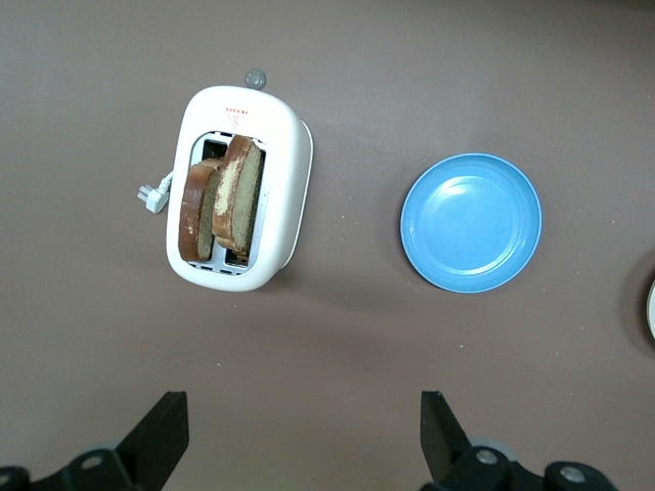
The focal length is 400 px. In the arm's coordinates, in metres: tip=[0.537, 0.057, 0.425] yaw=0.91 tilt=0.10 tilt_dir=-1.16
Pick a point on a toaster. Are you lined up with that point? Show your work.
Toaster: pixel (282, 205)
Spot straight below the gripper: (337, 241)
Error right in the picture ≈ -0.055 m
Error up in the picture ≈ 0.064 m
Picture right, in the arm's axes = (cos(yaw), sin(yaw)) = (cos(0.91), sin(0.91)) = (0.614, 0.790)
Picture up, in the arm's axes = (-sin(yaw), cos(yaw)) = (-0.790, 0.614)
Move = error right × picture right + error up × picture up = -0.055 × (0.614, 0.790) + 0.064 × (-0.790, 0.614) = (-0.084, -0.004) m
Goal = tip + move = (0.537, 0.057) + (-0.084, -0.004) = (0.453, 0.053) m
Length of the move = √((-0.084)² + (-0.004)²) = 0.084 m
Lined up (within 0.02 m)? 0.084 ≥ 0.02, so no
